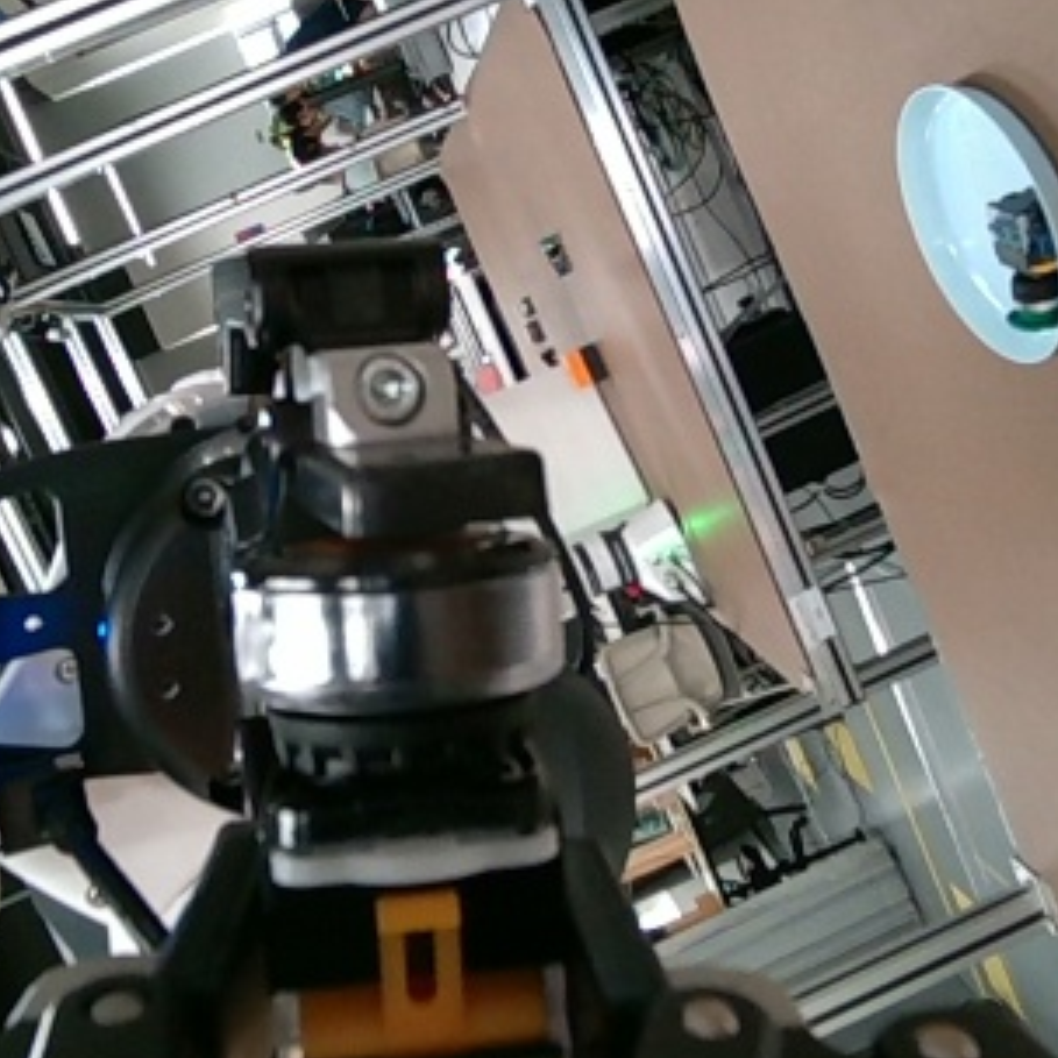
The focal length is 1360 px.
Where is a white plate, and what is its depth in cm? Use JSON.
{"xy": [972, 151], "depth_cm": 79.6}
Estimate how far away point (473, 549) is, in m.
0.146
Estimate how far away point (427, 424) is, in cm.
16.1
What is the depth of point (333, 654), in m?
0.142
